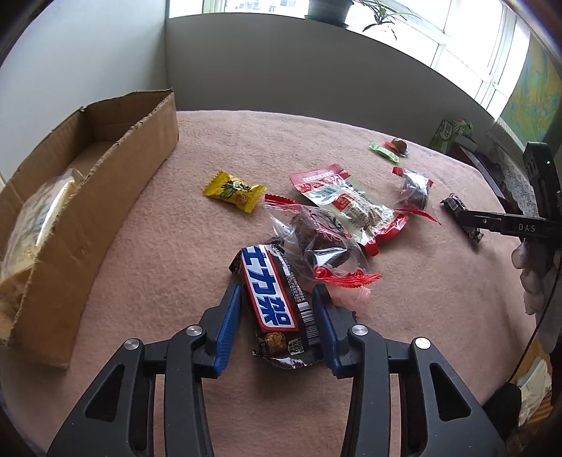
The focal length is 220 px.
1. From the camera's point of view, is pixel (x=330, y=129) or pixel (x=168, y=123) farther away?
pixel (x=330, y=129)
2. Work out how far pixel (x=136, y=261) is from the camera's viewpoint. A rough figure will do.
13 cm
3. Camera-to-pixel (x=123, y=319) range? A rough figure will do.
10 cm
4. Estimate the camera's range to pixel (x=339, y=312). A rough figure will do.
9 cm
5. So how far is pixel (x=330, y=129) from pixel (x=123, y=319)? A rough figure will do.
31 cm
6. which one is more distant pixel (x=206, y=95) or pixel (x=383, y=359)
pixel (x=206, y=95)
